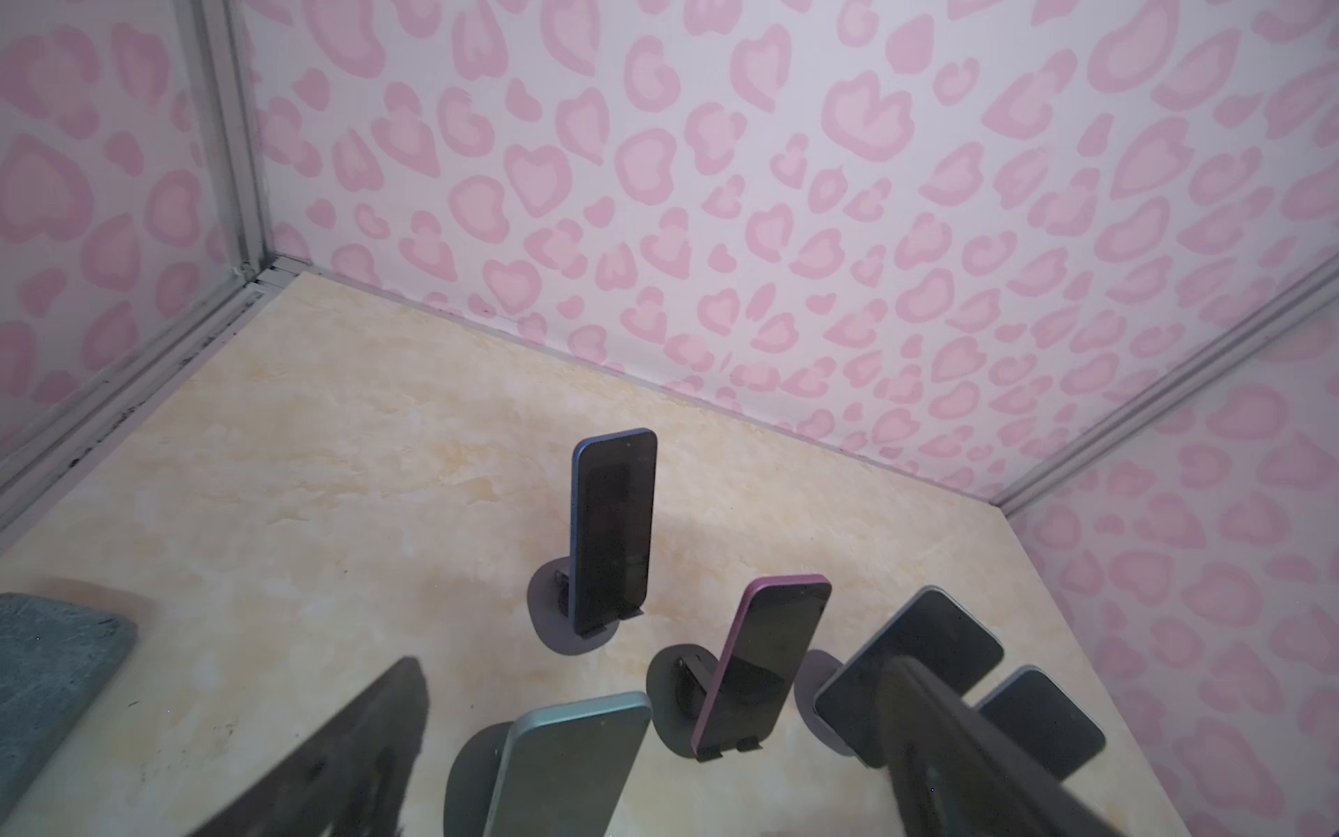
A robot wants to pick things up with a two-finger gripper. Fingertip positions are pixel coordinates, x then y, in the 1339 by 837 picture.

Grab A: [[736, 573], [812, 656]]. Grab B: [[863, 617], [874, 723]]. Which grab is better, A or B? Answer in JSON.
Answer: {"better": "A", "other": "misses"}

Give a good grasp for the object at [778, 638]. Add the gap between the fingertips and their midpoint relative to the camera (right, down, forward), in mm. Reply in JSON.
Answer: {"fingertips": [[754, 575], [809, 708]], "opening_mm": 83, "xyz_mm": [87, 138, 316]}

